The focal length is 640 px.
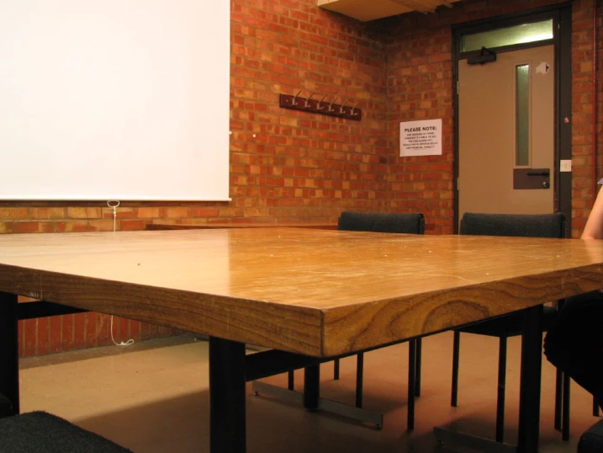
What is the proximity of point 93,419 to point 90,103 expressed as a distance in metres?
1.93

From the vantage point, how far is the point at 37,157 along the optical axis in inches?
136

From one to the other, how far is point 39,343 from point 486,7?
415cm

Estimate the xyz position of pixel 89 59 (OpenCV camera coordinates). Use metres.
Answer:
(-1.23, -0.97, 3.68)

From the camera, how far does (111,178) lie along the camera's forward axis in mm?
3773

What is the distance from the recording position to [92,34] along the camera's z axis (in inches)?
145

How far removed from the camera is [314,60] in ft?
16.5

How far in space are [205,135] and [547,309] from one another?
255 cm

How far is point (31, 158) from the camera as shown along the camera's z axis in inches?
135

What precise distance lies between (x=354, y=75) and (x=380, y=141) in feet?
2.13

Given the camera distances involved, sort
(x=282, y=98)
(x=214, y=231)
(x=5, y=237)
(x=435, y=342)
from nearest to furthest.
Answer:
(x=5, y=237) < (x=214, y=231) < (x=435, y=342) < (x=282, y=98)

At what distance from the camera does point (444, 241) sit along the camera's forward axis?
1.77 meters

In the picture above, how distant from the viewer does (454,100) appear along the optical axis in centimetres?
539

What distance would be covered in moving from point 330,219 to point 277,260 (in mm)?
4049

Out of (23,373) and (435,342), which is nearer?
(23,373)

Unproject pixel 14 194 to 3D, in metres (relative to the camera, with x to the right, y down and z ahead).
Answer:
(-1.52, -0.17, 3.38)

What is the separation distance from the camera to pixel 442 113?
545 centimetres

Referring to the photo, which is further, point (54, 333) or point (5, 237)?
point (54, 333)

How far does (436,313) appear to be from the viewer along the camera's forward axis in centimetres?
70

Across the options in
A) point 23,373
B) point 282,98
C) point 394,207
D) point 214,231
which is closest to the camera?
point 214,231

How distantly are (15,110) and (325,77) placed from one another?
8.26ft

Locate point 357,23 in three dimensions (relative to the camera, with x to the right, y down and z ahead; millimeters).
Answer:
(483, -1734, 5453)

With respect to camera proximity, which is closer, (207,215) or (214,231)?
(214,231)
